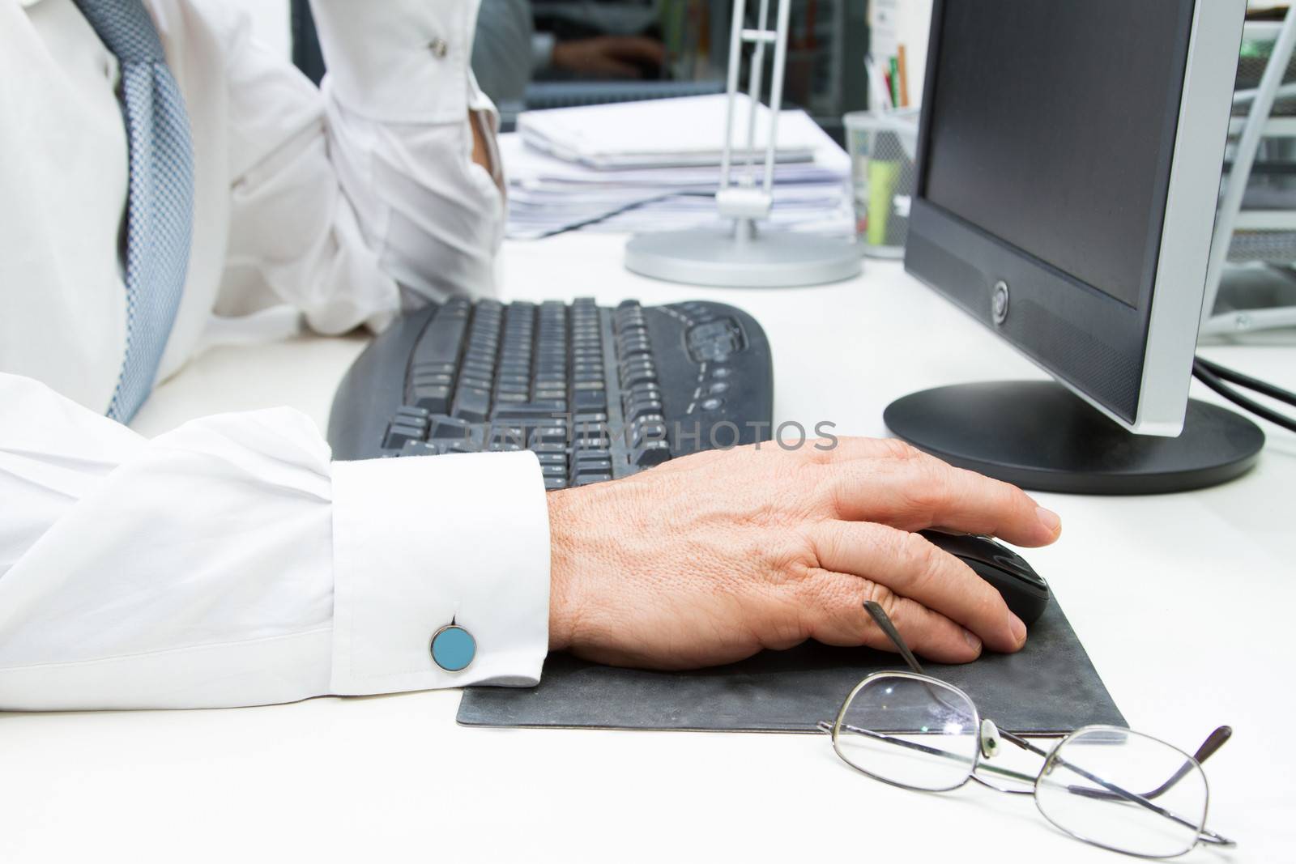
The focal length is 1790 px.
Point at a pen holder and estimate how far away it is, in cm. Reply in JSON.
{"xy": [881, 177], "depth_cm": 121.9}
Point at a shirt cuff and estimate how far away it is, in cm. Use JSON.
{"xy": [440, 570], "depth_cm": 63.9}
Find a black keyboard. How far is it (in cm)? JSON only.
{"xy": [557, 385], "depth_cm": 84.7}
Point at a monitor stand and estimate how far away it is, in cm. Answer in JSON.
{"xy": [1069, 440], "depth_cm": 80.2}
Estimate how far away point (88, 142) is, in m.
0.818
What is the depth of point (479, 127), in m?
1.091
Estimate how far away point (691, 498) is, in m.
0.674
